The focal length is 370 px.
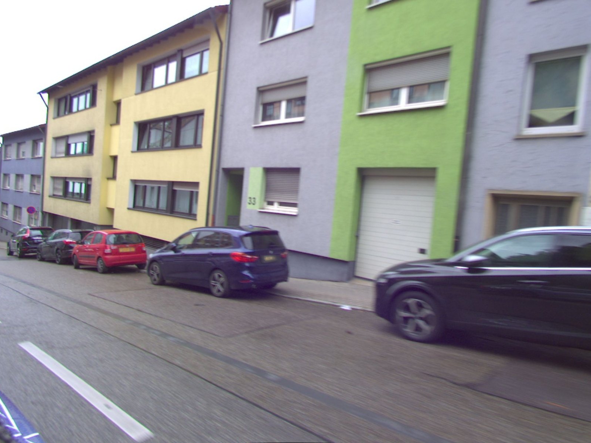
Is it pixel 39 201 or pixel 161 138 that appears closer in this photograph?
pixel 161 138

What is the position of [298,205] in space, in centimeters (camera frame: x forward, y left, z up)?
(1091, -10, 45)

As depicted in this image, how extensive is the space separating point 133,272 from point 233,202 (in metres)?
4.17

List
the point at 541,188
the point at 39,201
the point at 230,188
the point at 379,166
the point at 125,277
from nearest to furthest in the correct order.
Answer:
the point at 541,188, the point at 379,166, the point at 125,277, the point at 230,188, the point at 39,201

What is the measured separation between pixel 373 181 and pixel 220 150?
6213 millimetres

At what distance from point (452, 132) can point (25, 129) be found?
3445cm

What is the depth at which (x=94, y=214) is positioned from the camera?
21167mm

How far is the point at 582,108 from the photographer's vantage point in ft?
22.2

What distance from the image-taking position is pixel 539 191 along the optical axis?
7.18 meters

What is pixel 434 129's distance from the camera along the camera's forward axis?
8.29 meters

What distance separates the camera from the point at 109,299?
2055cm

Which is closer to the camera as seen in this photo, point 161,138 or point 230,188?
point 230,188

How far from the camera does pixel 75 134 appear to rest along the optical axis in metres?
24.2

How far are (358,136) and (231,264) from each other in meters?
4.58

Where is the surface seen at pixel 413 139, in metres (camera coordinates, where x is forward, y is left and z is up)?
(8.63, -2.76, 1.87)

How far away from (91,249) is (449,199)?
12030 mm

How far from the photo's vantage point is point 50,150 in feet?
88.1

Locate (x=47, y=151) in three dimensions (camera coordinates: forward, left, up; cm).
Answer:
(2726, 1843, 504)

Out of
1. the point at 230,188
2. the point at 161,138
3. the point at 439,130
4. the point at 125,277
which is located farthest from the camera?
the point at 161,138

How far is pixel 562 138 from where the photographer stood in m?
6.82

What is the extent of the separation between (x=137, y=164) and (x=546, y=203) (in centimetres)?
1650

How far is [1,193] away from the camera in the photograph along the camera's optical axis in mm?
37122
